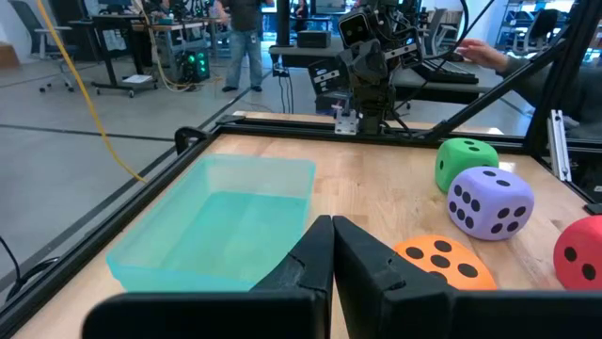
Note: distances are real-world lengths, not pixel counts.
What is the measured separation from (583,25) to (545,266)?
1.459 feet

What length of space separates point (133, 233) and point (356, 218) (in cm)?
29.7

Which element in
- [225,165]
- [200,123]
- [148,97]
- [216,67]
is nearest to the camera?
[225,165]

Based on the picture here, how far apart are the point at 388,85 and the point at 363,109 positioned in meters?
0.081

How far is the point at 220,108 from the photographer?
3.459m

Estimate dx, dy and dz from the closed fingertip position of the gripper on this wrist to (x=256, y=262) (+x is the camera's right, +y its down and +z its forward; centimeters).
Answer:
(-6.9, 9.2, 27.0)

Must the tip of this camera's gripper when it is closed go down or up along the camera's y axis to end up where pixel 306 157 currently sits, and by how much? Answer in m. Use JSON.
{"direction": "up", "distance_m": 0.051}

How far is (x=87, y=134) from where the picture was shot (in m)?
2.769

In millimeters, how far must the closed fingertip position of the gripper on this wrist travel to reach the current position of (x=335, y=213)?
369

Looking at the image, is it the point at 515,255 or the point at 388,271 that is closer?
the point at 388,271

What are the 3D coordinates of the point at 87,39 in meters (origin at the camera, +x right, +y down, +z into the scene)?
(-3.015, -1.869, 4.212)

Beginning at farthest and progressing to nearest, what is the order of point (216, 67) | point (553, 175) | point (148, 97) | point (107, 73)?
1. point (216, 67)
2. point (107, 73)
3. point (148, 97)
4. point (553, 175)

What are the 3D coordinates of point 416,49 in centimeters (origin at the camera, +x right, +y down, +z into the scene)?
(17.7, -19.4, 47.6)

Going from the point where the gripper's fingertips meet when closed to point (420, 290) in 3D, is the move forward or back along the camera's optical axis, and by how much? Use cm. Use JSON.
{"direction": "back", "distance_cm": 5.2}

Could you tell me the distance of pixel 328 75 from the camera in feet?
1.734

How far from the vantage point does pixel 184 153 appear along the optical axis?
1.997 ft

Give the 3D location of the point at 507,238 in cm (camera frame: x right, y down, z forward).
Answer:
(28.8, 9.3, 42.7)

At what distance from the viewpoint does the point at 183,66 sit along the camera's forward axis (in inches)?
167.91

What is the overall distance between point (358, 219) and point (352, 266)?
39.2cm

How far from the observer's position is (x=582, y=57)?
553mm

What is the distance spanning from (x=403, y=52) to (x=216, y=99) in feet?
11.793

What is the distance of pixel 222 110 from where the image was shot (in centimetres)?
339.7

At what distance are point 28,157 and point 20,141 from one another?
1.299ft

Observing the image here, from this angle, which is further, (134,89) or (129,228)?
(134,89)

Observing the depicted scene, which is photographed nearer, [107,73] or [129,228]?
[129,228]

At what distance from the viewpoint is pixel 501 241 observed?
0.421 m

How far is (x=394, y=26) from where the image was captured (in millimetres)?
520
